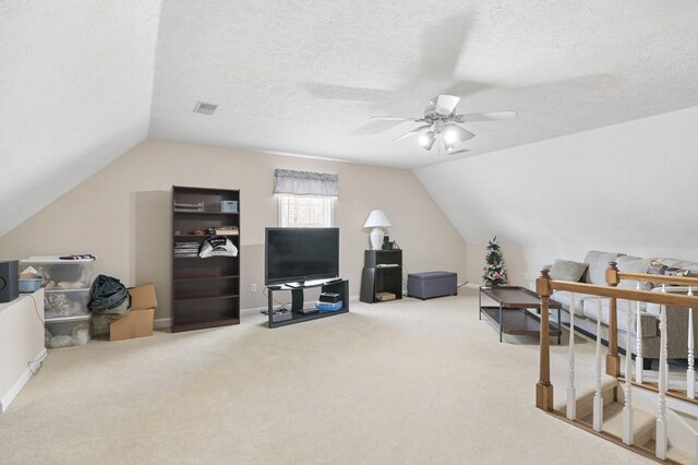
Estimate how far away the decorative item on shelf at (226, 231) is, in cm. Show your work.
Endpoints: (213, 231), (239, 230)
Physical span ≈ 33.4 cm
Apparent span = √((239 − 213)² + (231 − 230)²) = 26 px
Focal length ≈ 370 px
Distance = focal length × physical span ÷ apparent span = 370 × 33.4 ÷ 26 = 475.3 cm
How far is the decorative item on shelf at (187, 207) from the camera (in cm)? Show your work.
Endpoints: (174, 206), (204, 207)
Physical span ≈ 38.6 cm
Apparent span = √((204 − 174)² + (207 − 206)²) = 30 px
Distance = focal length × physical span ÷ apparent span = 370 × 38.6 ÷ 30 = 476.1 cm
